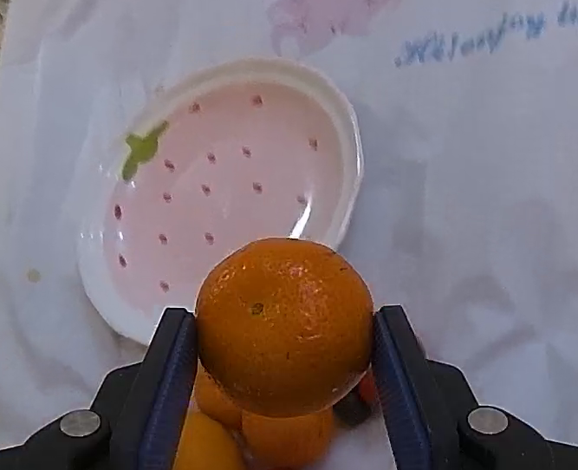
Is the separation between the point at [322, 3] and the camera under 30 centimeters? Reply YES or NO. NO
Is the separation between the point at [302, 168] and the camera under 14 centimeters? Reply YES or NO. NO
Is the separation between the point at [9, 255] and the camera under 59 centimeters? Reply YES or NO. YES
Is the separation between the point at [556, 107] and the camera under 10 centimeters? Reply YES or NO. NO
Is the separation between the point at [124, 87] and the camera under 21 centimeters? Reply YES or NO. NO
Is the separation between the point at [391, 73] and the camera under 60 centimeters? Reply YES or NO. YES
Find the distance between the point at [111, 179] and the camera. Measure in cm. 36.6
